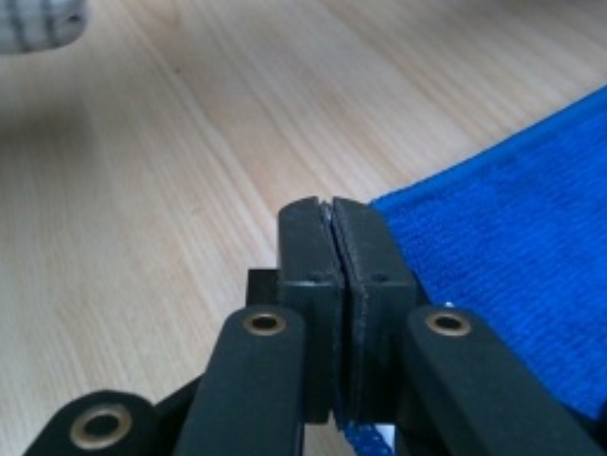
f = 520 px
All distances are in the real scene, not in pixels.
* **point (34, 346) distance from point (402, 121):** 13.0 cm
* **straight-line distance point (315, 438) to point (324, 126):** 9.8 cm
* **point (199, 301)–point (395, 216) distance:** 6.1 cm
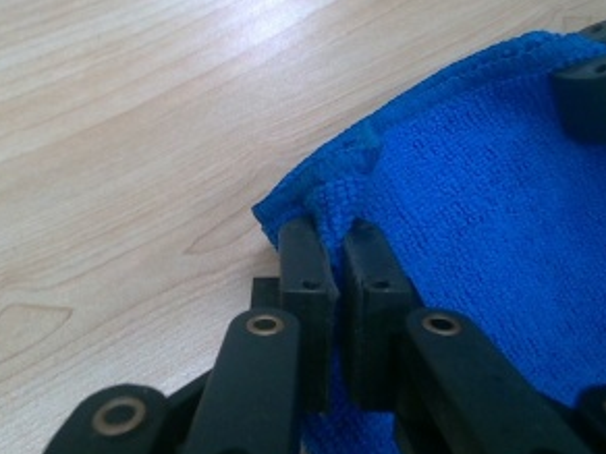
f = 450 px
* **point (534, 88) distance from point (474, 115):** 1.6 cm
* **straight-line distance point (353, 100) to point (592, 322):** 11.1 cm
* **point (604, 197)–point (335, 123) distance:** 9.0 cm
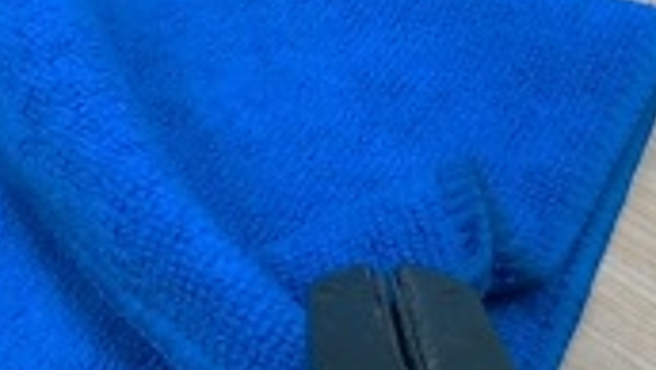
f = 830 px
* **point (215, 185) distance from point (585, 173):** 7.1 cm
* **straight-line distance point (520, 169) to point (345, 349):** 8.5 cm
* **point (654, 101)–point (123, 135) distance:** 10.8 cm
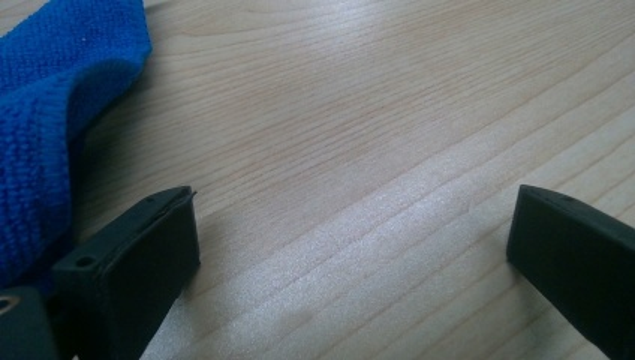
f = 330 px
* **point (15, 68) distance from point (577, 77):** 20.4 cm
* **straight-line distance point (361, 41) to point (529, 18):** 7.6 cm
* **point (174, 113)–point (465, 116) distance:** 10.7 cm
